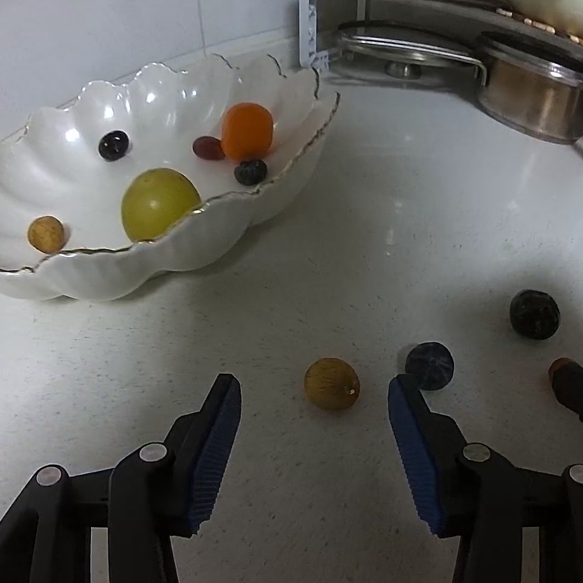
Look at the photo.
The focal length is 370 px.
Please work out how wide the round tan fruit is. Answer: 2 cm
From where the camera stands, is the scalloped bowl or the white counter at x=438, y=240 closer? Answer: The scalloped bowl
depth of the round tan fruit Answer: 15 cm
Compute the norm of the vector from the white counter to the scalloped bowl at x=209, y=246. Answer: 14 cm
